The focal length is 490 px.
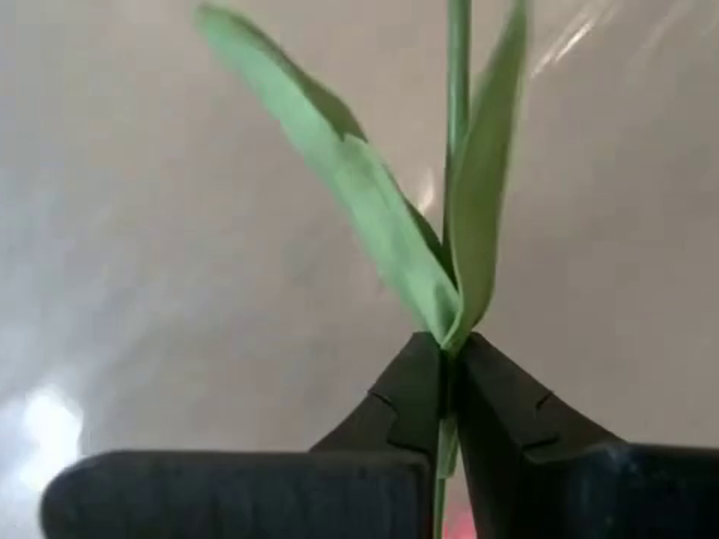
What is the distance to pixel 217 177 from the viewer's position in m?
0.155

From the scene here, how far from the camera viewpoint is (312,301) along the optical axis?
0.156m

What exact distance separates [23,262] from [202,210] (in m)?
0.049

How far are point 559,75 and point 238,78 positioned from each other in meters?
0.122

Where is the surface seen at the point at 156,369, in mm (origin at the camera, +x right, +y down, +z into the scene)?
(-58, 29, 144)

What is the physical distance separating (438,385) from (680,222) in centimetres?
17.1

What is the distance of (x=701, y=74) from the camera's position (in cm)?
20.4

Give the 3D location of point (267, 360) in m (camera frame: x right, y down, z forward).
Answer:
(-0.028, 0.028, 0.151)

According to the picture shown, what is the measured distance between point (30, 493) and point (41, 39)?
0.127 m

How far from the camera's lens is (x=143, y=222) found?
0.149 metres

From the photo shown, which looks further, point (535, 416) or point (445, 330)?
point (445, 330)

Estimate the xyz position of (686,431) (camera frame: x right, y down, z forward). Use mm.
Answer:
(129, 64, 179)

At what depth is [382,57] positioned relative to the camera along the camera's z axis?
0.172m

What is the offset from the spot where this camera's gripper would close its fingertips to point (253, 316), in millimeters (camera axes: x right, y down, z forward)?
(-52, -6, 43)

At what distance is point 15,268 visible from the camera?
141 millimetres

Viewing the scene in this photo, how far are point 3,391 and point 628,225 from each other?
0.213 metres

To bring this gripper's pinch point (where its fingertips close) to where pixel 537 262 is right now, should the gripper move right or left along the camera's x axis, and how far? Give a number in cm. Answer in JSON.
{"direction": "right", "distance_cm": 4.5}

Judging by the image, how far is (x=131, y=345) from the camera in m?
0.143

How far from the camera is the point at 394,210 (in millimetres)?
100

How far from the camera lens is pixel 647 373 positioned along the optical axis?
7.02 inches

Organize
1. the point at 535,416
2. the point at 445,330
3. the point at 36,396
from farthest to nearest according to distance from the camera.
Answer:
1. the point at 36,396
2. the point at 445,330
3. the point at 535,416

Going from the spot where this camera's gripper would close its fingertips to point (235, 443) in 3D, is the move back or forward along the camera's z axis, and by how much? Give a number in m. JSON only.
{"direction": "forward", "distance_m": 0.038}

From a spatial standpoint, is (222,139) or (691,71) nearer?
(222,139)

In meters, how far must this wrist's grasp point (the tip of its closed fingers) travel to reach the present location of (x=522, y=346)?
0.072

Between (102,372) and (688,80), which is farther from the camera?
(688,80)

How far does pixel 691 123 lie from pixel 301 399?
19.9 centimetres

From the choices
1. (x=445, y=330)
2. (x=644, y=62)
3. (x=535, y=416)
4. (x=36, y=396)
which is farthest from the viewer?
(x=644, y=62)
